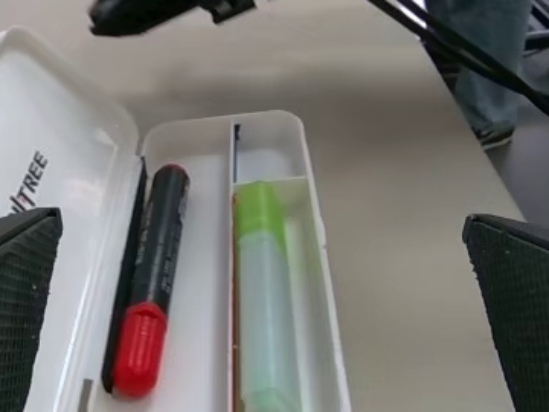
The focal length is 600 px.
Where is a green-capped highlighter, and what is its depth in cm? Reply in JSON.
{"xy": [267, 316], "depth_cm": 21.5}
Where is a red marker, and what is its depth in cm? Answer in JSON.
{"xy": [153, 284], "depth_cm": 23.4}
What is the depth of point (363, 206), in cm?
28.3
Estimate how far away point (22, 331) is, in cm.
8.6
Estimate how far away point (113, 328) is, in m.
0.22
